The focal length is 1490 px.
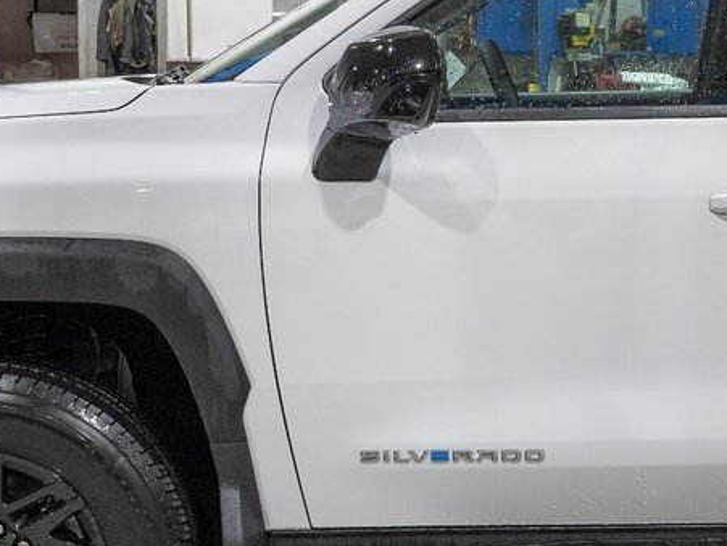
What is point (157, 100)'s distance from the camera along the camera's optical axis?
2.79 metres

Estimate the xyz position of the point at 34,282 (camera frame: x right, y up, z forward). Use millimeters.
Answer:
(-600, -18, 2702)

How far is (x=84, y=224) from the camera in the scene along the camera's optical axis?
2692 mm

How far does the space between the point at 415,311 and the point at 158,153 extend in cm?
55

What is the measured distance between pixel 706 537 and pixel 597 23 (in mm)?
984

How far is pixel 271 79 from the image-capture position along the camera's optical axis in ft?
9.11

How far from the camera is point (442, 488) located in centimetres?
272

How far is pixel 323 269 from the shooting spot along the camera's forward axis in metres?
2.68

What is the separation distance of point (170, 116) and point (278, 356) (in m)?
0.49

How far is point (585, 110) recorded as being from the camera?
8.97 feet

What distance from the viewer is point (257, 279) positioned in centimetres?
268

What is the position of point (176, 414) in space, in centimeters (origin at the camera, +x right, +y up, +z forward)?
(-39, -29, 306)

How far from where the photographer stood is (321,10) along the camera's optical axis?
9.90 feet

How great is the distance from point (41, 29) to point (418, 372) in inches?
456

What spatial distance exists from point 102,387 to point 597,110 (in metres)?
1.09

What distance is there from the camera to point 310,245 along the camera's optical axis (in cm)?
268

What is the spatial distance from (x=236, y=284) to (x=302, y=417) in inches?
10.7

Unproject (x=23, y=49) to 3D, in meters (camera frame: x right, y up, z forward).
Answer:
(-3.17, 2.08, 13.83)
